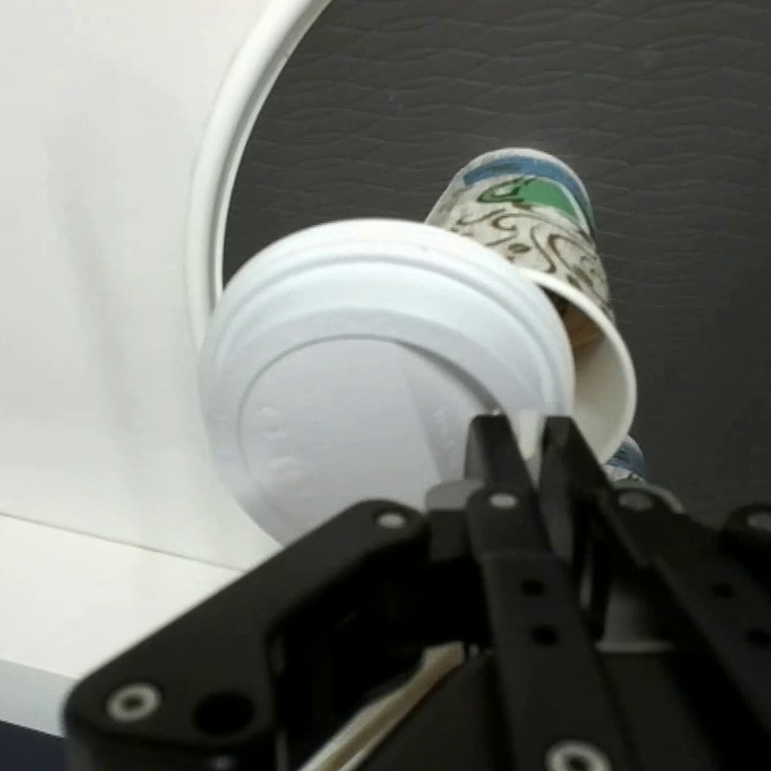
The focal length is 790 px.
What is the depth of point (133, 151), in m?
0.357
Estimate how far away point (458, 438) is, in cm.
16.7
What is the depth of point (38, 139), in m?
0.367
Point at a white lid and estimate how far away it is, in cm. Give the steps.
Location: (384, 335)
Opposite edges: (203, 410), (557, 315)
Size in the image = √((557 - 203)² + (410 - 315)²) = 367 px
Actual size ≈ 8.0 cm
Distance = focal length × actual size / size in the image = 790 × 8.0 / 367 = 17.2 cm
